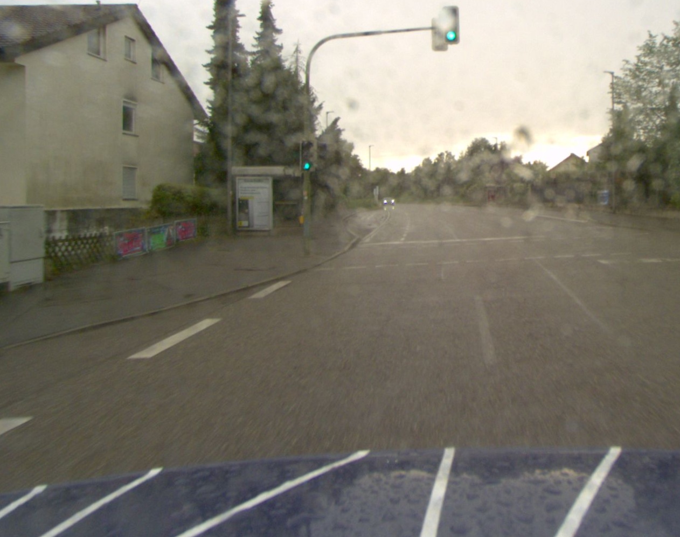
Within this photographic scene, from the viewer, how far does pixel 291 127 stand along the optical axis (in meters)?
24.5

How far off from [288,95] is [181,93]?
5339 mm

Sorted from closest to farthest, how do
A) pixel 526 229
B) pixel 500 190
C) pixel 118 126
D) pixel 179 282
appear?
1. pixel 179 282
2. pixel 526 229
3. pixel 118 126
4. pixel 500 190

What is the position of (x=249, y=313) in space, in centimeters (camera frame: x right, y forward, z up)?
(-127, 826, -65)

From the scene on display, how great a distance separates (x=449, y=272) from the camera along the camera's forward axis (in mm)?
10407

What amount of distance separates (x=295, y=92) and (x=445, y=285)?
1889cm

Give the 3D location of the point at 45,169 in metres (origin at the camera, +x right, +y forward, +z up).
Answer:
(-9.42, 18.75, 3.44)

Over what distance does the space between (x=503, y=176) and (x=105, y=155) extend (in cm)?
4820

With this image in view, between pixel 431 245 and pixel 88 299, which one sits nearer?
pixel 88 299

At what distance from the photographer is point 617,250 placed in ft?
37.0

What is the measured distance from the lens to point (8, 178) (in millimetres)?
18211

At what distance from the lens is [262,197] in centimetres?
1956

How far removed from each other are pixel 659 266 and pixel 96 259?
12.5 m

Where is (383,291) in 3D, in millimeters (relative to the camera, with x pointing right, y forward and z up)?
(879, 9033, -390)

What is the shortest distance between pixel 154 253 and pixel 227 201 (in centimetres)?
597

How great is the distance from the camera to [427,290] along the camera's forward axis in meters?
8.74

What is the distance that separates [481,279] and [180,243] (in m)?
10.6

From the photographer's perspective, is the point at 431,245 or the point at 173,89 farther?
the point at 173,89

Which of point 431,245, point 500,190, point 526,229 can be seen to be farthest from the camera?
point 500,190

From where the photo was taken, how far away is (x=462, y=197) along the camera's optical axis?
71484 mm

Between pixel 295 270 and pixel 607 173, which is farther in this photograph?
pixel 607 173

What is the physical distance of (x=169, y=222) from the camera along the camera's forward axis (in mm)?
17191

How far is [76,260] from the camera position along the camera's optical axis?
12357 millimetres
